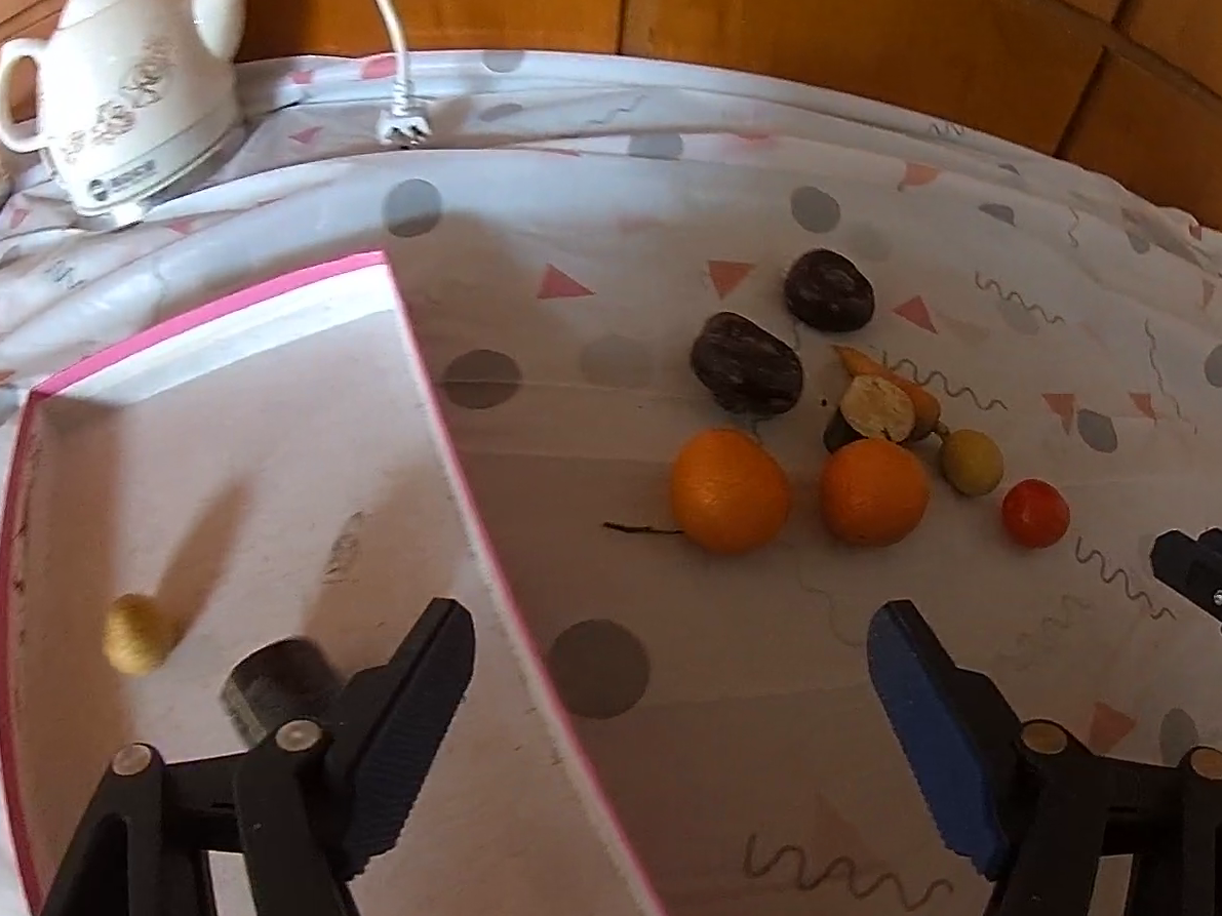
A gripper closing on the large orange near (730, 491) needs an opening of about 4cm.
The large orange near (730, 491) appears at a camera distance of 19cm.
